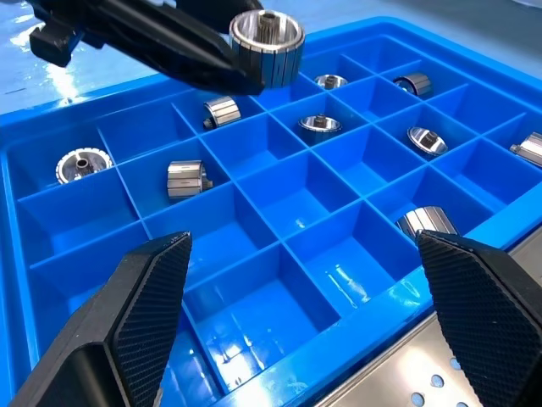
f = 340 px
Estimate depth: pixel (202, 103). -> approximately 10.0 inches
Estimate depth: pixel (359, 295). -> approximately 7.4 inches
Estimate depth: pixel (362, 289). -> approximately 7.5 inches
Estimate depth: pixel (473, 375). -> approximately 3.0 inches
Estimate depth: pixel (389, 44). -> approximately 12.8 inches
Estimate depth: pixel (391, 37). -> approximately 12.7 inches
